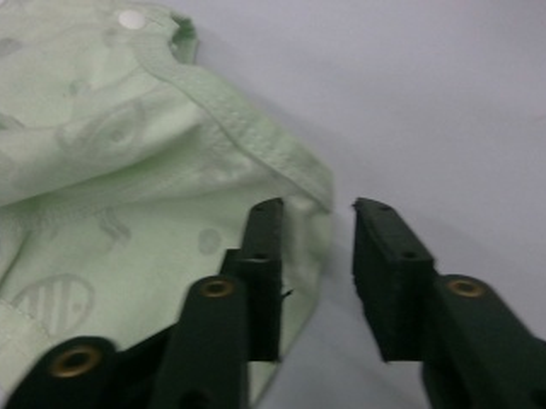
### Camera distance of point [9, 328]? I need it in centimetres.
9.8 cm

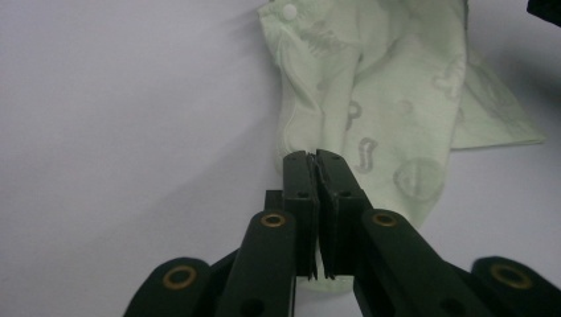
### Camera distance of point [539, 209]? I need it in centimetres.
17.0 cm

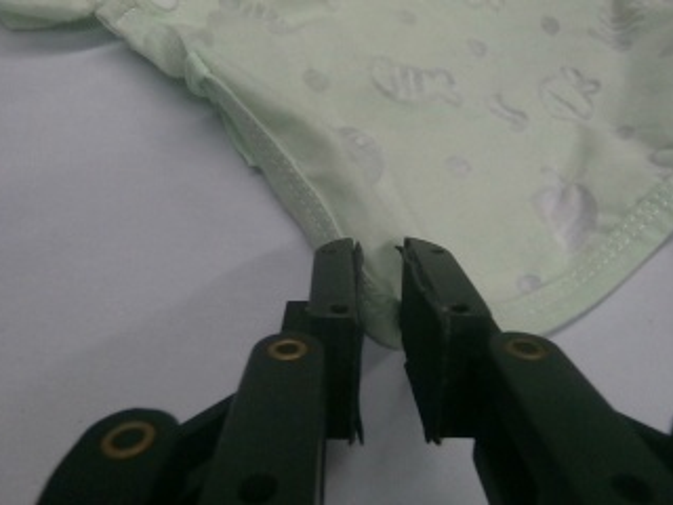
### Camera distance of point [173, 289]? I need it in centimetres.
10.6 cm

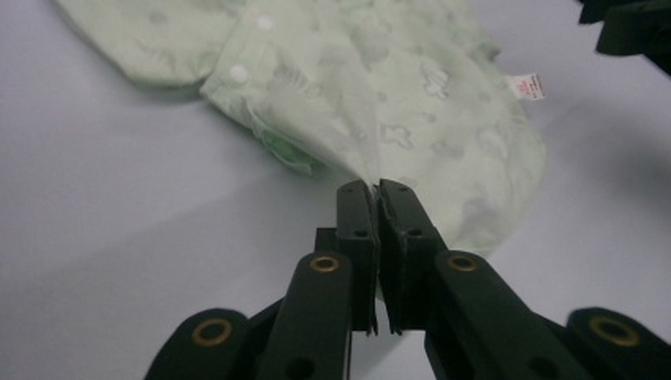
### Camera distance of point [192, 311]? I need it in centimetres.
12.3 cm

